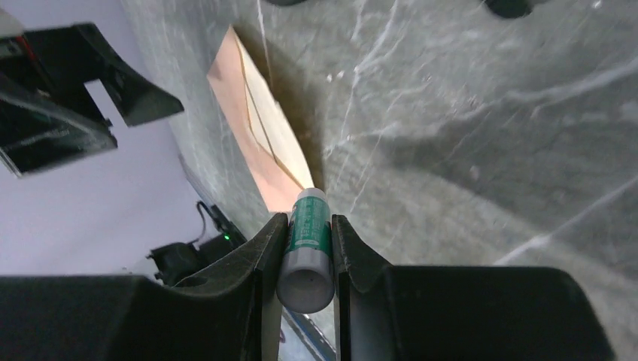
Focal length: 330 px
the surface at (563, 28) distance from viewpoint	3.5 inches
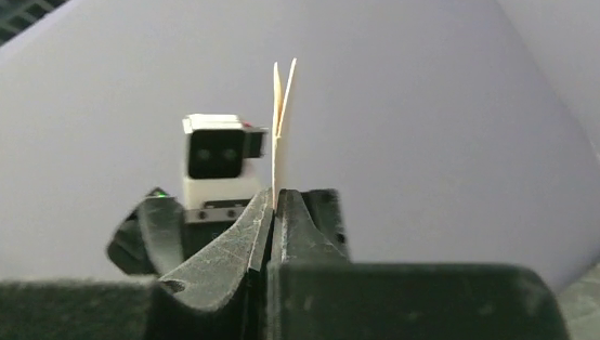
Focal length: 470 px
the surface at (291, 251) distance from viewpoint	3.6 inches
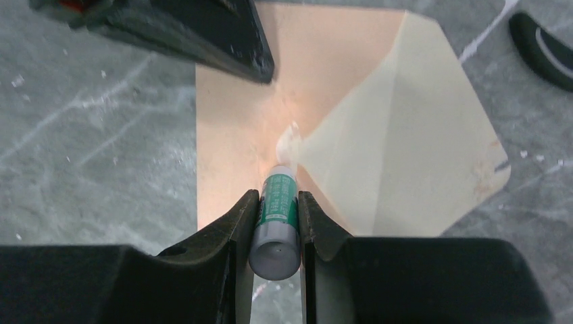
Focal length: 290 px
the surface at (536, 93) distance from viewpoint	6.6 inches
